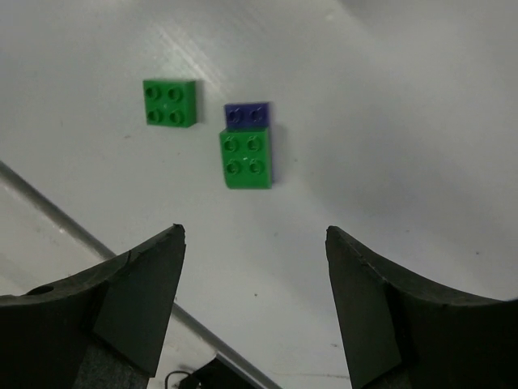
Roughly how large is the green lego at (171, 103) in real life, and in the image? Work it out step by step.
Real size ≈ 3.5 cm
Edges: (145, 103), (195, 103)
Size in the image = 195 - 145 = 50 px
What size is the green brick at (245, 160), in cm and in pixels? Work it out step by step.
Real size ≈ 4.3 cm
Edges: (244, 129), (247, 188)
Size in the image = sqrt((247 - 244)^2 + (188 - 129)^2) = 59 px
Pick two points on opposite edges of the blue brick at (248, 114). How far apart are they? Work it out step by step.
Real size ≈ 3.0 cm
Edges: (226, 116), (269, 114)
Size in the image = sqrt((269 - 226)^2 + (116 - 114)^2) = 43 px
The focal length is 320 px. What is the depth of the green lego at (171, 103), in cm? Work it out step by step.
Depth = focal length * real size / size in the image = 320 * 3.5 / 50 = 22.4 cm
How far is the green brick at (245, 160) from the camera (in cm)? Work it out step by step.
Depth = focal length * real size / size in the image = 320 * 4.3 / 59 = 23.3 cm
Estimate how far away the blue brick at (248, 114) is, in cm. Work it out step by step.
Depth = focal length * real size / size in the image = 320 * 3.0 / 43 = 22.3 cm
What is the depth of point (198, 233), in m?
0.285
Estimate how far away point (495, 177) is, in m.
0.226
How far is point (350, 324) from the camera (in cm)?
10.5
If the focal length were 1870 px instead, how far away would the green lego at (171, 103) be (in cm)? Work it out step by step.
Depth = focal length * real size / size in the image = 1870 * 3.5 / 50 = 130.9 cm
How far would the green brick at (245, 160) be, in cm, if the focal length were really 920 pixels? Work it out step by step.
Depth = focal length * real size / size in the image = 920 * 4.3 / 59 = 67.1 cm
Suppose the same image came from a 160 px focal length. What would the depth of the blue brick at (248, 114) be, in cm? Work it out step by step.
Depth = focal length * real size / size in the image = 160 * 3.0 / 43 = 11.2 cm
